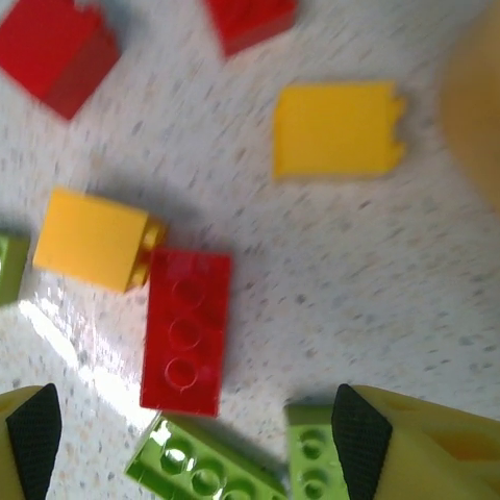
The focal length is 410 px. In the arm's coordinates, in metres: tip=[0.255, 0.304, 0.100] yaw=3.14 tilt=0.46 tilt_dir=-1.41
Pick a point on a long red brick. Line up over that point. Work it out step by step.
Long red brick: pixel (186, 328)
Spot straight below the gripper: (209, 342)
Gap right in the picture ≈ -0.009 m
Gap up in the picture ≈ 0.006 m
Picture right, in the arm's axes = (cos(yaw), sin(yaw)) = (cos(3.14), sin(3.14)) = (-1.000, 0.002)
Picture up, in the arm's axes = (-sin(yaw), cos(yaw)) = (-0.002, -1.000)
Move = gap right × picture right + gap up × picture up = -0.009 × (-1.000, 0.002) + 0.006 × (-0.002, -1.000) = (0.009, -0.006) m
Goal = tip + move = (0.255, 0.304) + (0.009, -0.006) = (0.264, 0.298) m
Length of the move = √(0.009² + (-0.006)²) = 0.011 m
Lined up before moving (within 0.02 m)? 0.011 < 0.02, so yes
